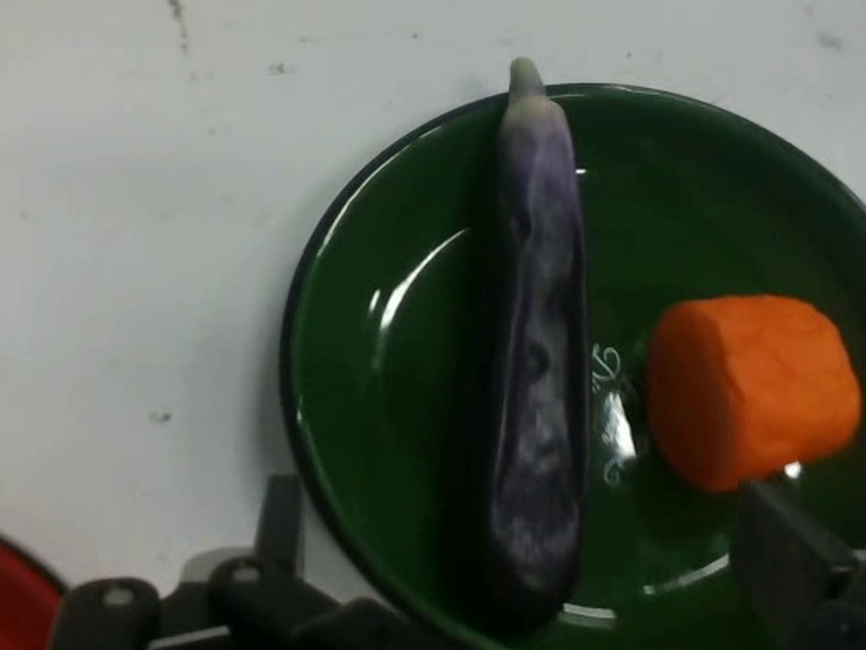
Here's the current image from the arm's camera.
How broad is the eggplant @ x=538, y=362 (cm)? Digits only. 2.8
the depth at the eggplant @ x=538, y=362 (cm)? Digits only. 31.3
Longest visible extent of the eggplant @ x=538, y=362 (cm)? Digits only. 18.0
